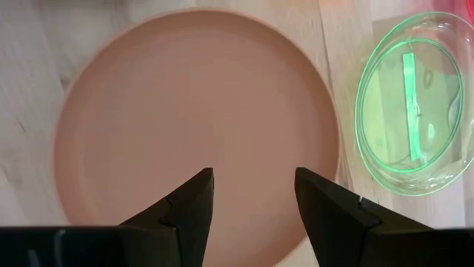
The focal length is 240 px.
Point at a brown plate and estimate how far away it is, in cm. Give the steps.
Pixel: (192, 111)
Endpoints: (70, 92), (334, 177)
Size in the image = √((334 − 70)² + (177 − 92)²) = 277 px
True size ≈ 19.3 cm
Depth = focal length × true size ÷ size in the image = 240 × 19.3 ÷ 277 = 16.7 cm
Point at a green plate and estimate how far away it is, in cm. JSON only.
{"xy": [415, 104], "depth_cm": 21.5}
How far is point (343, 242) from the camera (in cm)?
6.9
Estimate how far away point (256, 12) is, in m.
0.163
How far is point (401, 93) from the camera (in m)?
0.209
